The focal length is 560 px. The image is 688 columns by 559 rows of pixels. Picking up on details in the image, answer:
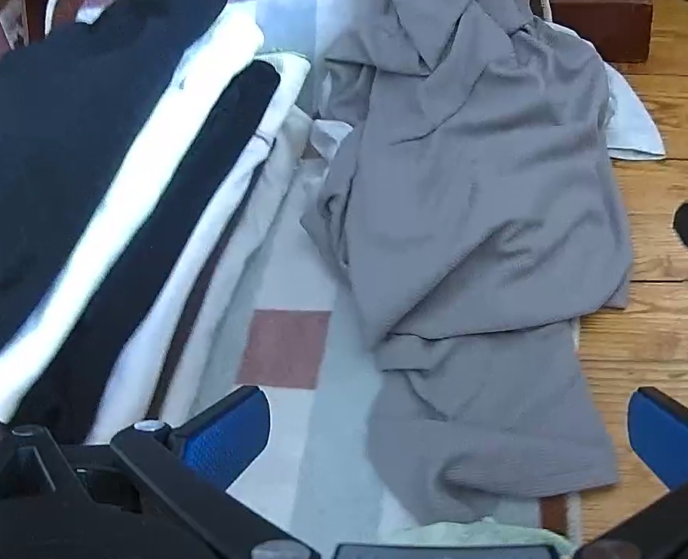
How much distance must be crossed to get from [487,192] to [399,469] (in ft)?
0.663

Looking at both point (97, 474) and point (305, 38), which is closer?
point (97, 474)

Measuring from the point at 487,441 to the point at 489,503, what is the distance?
41mm

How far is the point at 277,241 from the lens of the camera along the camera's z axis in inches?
20.07

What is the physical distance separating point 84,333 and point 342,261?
20.0cm

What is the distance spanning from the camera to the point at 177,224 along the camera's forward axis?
37.0 cm

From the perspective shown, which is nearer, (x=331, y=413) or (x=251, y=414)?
(x=251, y=414)

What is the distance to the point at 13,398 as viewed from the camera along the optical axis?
25.6 cm

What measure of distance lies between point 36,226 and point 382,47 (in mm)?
342

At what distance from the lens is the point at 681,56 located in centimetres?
52.4

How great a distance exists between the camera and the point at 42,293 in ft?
0.915

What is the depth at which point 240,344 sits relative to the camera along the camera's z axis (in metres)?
0.462

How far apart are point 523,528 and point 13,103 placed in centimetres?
44.9

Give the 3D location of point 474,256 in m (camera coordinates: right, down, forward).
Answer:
(0.088, -0.016, 0.377)

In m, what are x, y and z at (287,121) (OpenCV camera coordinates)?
(-0.055, -0.144, 0.508)

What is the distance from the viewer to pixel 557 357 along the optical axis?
1.203 ft

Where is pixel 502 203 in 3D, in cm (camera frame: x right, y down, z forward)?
(11.0, -5.4, 38.1)

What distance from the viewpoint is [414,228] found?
1.304 ft

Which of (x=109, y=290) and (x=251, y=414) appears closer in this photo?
(x=251, y=414)

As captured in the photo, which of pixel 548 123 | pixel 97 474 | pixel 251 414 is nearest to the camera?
pixel 97 474

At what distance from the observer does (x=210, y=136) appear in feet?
1.270

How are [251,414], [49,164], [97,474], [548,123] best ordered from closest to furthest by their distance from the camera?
[97,474] < [251,414] < [49,164] < [548,123]

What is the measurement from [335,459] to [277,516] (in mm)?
59
